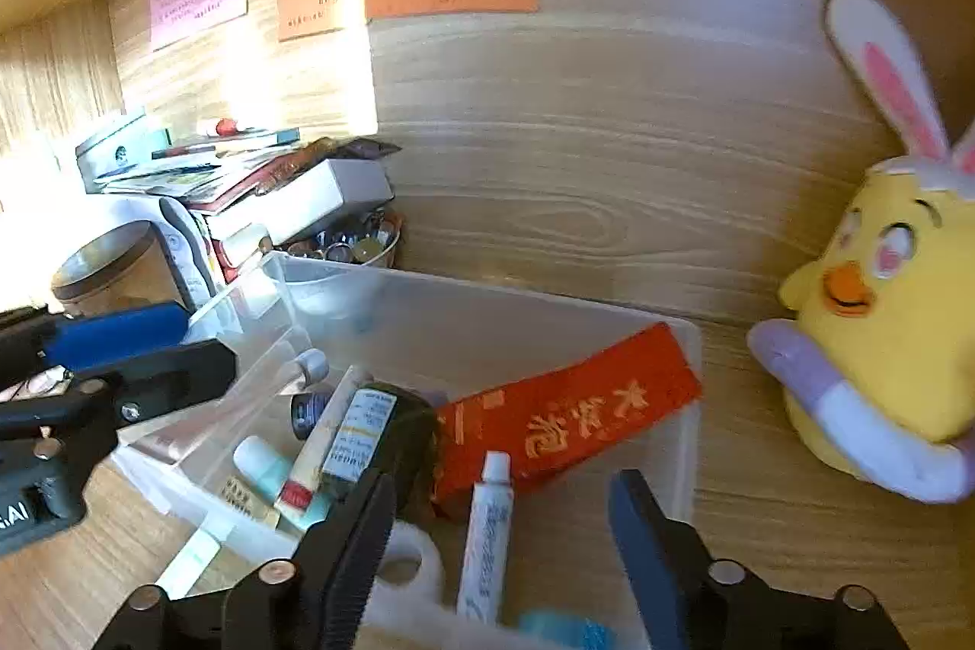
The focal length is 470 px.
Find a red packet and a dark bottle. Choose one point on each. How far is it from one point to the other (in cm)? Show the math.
Red packet: at (568, 408), depth: about 20.6 cm
Dark bottle: at (369, 431), depth: about 19.7 cm
Gap in the image plane: about 8.8 cm
Depth gap = 20.6 - 19.7 = 0.9 cm
Straight-line distance = sqrt(gap in the image plane^2 + depth gap^2) = sqrt(8.8^2 + 0.9^2) = 8.8 cm
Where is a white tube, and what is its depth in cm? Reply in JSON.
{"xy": [489, 545], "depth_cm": 17.2}
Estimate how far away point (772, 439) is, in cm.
24.4
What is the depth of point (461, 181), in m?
0.326
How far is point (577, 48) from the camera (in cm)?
24.1
